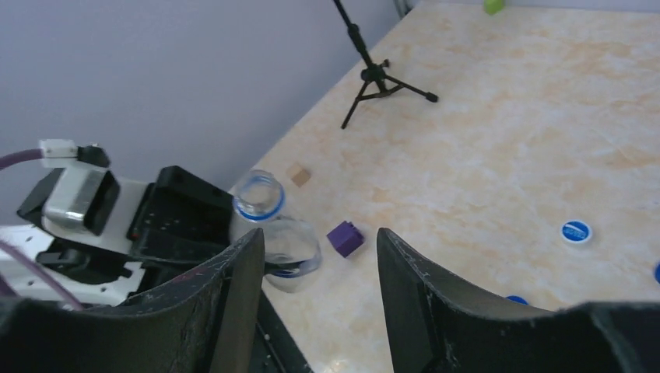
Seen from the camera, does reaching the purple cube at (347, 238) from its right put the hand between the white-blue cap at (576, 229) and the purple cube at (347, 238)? yes
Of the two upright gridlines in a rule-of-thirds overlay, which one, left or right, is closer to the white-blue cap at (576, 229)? right
